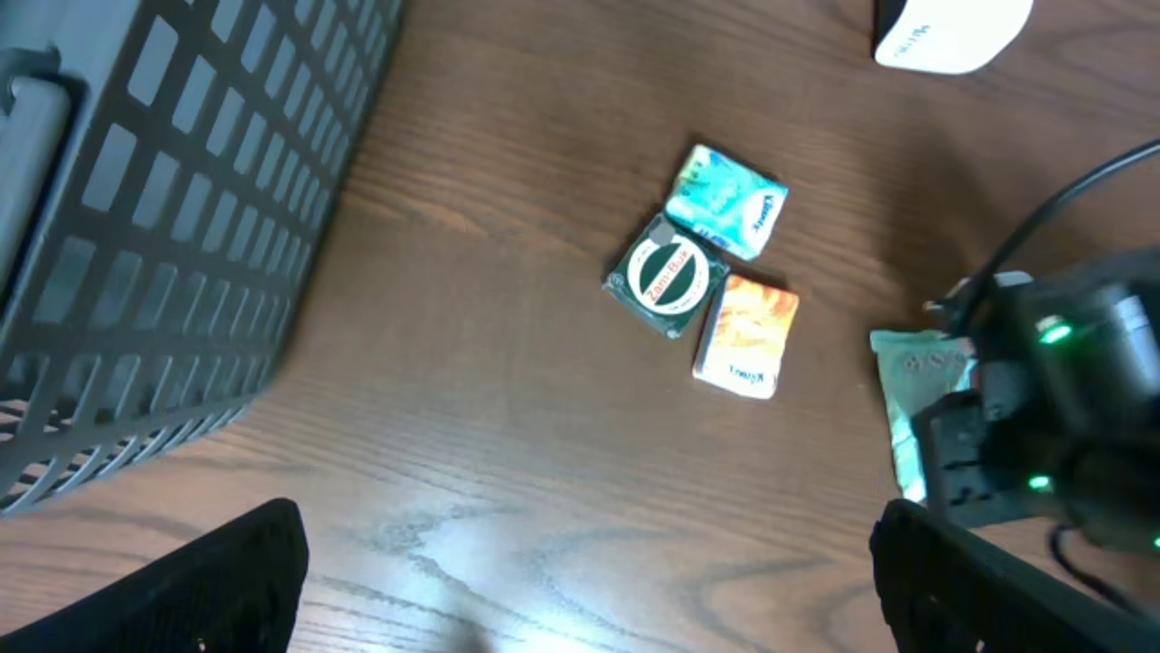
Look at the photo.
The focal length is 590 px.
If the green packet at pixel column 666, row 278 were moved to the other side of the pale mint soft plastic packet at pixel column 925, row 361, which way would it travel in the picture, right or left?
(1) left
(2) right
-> (2)
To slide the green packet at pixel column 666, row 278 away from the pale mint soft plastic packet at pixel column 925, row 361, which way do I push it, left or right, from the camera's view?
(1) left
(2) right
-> (1)
